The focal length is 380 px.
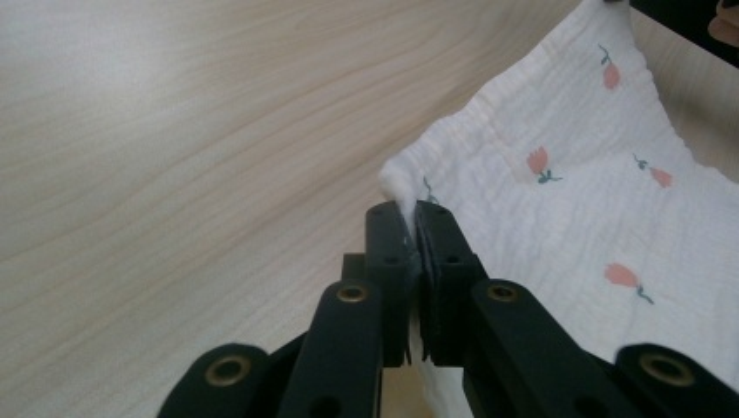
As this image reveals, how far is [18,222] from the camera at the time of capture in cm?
13.1

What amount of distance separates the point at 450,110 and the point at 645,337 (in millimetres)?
152

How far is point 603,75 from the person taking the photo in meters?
0.23

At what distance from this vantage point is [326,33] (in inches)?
9.50

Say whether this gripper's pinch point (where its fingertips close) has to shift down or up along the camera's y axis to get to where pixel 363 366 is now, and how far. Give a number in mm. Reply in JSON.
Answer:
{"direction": "down", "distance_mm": 17}

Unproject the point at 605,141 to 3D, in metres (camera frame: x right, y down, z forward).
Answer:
(0.145, -0.041, 0.229)

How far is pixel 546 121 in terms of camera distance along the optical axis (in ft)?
0.69

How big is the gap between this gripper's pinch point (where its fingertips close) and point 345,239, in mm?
52

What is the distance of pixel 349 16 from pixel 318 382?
260 millimetres

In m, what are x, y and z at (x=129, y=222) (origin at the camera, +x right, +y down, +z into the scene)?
(-0.089, 0.005, 0.141)

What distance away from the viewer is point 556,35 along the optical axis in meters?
0.22

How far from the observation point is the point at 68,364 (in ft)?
0.37

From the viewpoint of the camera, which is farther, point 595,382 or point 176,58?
point 176,58

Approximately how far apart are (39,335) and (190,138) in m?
0.09

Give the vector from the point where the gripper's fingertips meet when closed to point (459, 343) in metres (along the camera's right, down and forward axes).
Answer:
(0.009, 0.022, -0.032)

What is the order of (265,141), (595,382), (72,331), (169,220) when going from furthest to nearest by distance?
(265,141)
(169,220)
(72,331)
(595,382)

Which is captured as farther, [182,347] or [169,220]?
[169,220]

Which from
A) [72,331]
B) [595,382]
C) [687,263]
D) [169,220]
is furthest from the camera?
[687,263]

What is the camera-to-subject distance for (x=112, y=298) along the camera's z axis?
125mm

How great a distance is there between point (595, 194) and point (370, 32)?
174 mm

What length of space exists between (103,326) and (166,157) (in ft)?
0.24

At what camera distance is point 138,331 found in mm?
121

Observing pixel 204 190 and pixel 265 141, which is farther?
pixel 265 141

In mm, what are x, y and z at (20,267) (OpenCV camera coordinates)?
(-114, 19, 123)

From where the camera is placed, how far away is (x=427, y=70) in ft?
0.81

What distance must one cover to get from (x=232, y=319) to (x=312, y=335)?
8.1 cm

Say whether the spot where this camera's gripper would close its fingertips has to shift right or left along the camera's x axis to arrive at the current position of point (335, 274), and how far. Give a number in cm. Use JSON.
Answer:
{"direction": "left", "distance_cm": 2.3}
